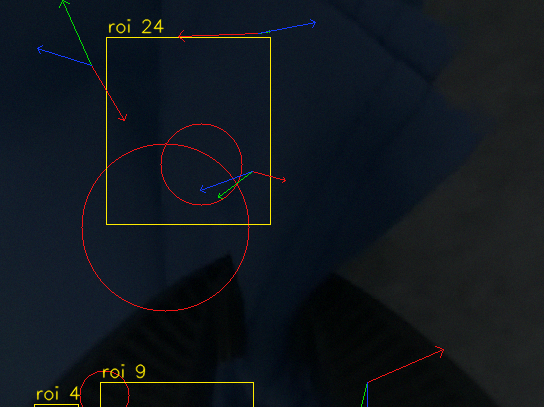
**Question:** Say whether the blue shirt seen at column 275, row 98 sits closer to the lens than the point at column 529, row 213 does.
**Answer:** Yes.

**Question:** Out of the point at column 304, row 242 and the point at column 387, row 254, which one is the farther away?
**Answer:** The point at column 387, row 254.

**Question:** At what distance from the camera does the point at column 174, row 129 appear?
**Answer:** 14.5 cm.

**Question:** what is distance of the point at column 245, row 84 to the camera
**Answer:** 13.5 cm.

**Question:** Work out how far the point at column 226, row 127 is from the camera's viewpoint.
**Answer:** 13.9 cm.

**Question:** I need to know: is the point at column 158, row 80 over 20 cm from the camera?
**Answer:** No.

